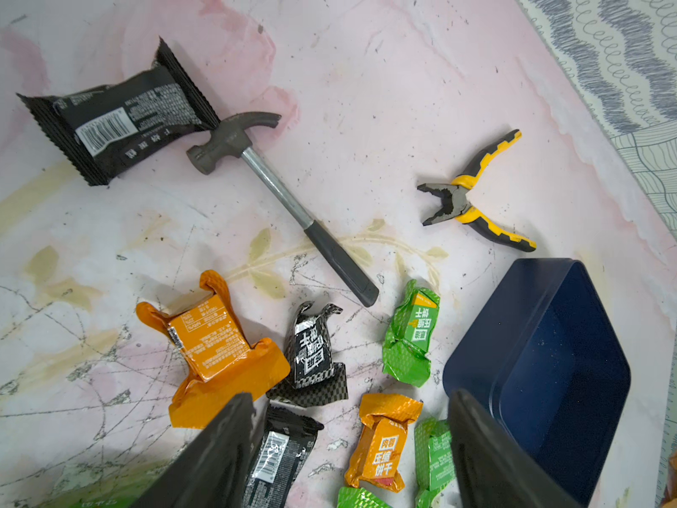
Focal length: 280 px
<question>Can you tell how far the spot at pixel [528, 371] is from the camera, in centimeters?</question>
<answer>32.8 cm</answer>
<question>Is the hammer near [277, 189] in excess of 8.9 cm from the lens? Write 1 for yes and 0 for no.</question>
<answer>1</answer>
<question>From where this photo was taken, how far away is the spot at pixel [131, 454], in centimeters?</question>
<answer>17.6 cm</answer>
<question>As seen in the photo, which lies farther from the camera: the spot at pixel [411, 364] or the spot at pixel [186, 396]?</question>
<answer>The spot at pixel [411, 364]</answer>
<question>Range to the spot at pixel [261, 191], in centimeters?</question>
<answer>21.1 cm</answer>
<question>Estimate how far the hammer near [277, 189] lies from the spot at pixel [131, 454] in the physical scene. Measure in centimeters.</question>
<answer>17.5 cm</answer>
